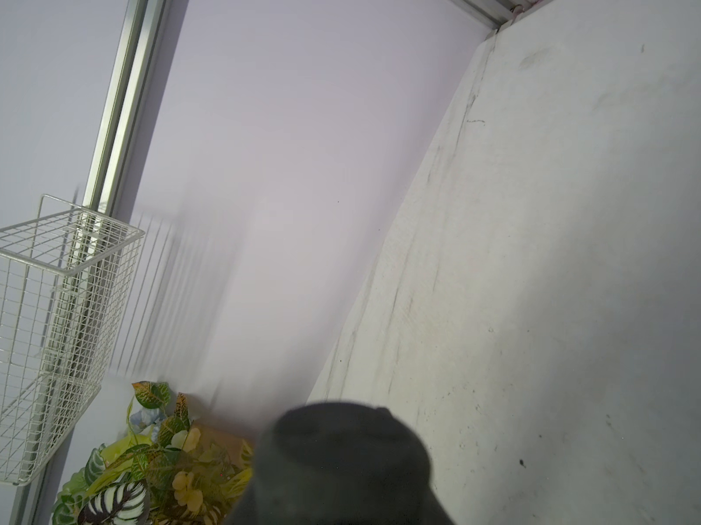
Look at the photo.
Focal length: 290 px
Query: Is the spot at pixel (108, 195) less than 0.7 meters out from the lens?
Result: Yep
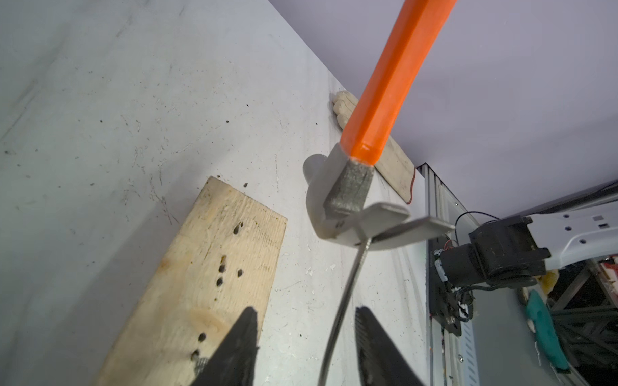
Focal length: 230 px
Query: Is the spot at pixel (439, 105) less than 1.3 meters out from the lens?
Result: Yep
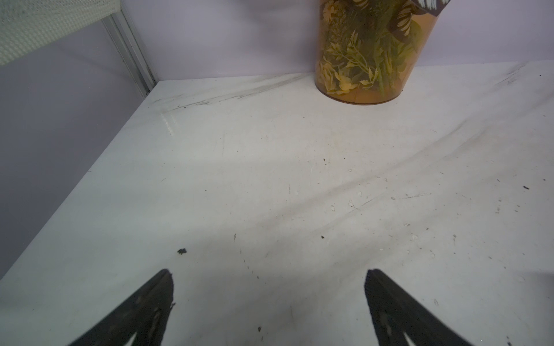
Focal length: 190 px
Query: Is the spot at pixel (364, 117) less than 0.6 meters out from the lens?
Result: Yep
